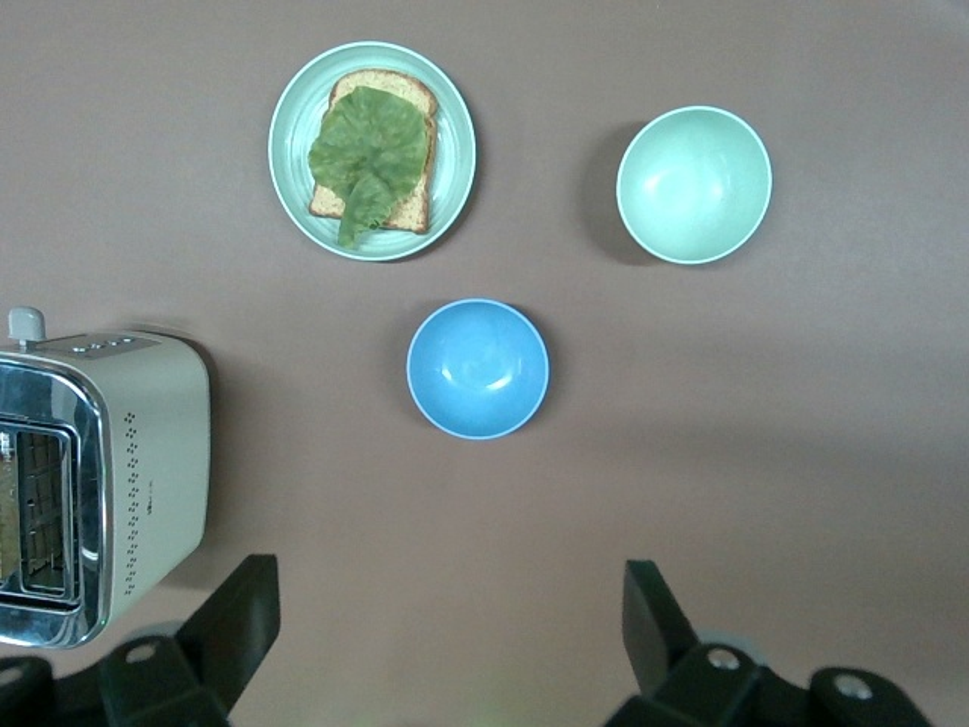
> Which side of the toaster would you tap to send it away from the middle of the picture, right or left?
Right.
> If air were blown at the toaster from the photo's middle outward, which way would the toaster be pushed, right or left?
Left.
